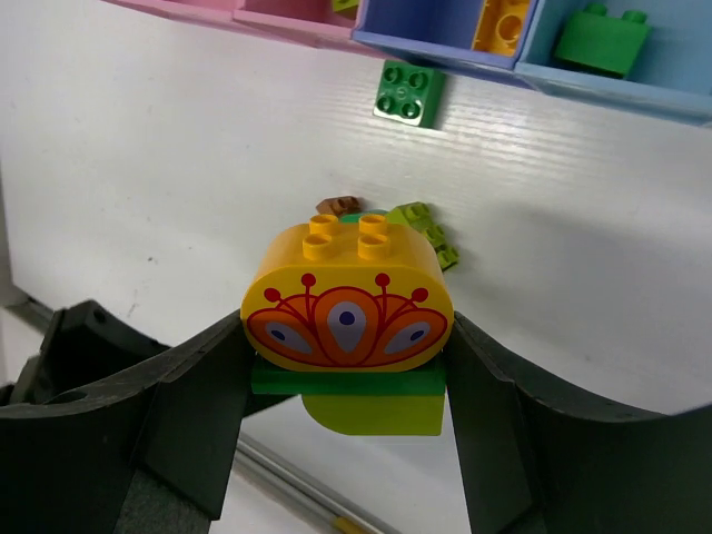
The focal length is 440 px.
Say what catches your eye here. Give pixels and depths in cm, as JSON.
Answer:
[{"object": "yellow brick", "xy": [347, 312], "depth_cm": 12.3}]

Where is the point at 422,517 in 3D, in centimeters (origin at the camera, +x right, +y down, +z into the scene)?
(4.3, 19.2, 32.7)

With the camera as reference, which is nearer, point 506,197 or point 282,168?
point 506,197

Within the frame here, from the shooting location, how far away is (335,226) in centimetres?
13.5

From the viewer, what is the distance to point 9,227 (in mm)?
566

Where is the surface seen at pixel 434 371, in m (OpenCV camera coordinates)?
(0.021, 0.033, 0.135)

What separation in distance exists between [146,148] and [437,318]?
37.0 cm

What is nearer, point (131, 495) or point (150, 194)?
point (131, 495)

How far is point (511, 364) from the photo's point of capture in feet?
0.313

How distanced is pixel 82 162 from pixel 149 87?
0.455ft

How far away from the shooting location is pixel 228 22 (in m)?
0.242

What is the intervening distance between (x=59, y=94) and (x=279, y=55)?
29.5 cm

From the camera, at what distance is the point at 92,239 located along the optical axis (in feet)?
1.546

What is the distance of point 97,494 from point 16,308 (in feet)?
2.313

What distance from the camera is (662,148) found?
0.681ft

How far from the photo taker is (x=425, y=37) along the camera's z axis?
0.244m

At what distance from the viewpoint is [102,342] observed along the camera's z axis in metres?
0.191

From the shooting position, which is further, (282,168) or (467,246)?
(282,168)
